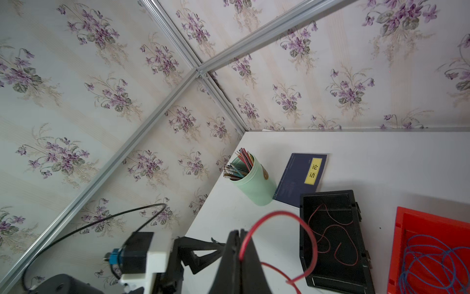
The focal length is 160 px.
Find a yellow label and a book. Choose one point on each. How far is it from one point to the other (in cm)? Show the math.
Yellow label: at (314, 169), depth ≈ 53.3 cm
Book: at (301, 178), depth ≈ 54.3 cm
Gap across the image ≈ 4.7 cm
Depth gap = 54.3 − 53.3 = 1.0 cm
Distance = √(gap across the image² + depth gap²) = √(4.7² + 1.0²) = 4.8 cm
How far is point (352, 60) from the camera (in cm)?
44.1
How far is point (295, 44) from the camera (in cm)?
49.0
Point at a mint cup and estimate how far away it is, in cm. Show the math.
Pixel: (257, 185)
Opposite edges: (245, 194), (267, 171)
Size in pixels = √((267 − 245)² + (194 − 171)²) = 32 px
Physical size ≈ 9.8 cm
Distance from the camera = focal length × physical size ÷ size in pixels = 160 × 9.8 ÷ 32 = 49.0 cm
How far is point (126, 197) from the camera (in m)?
0.608
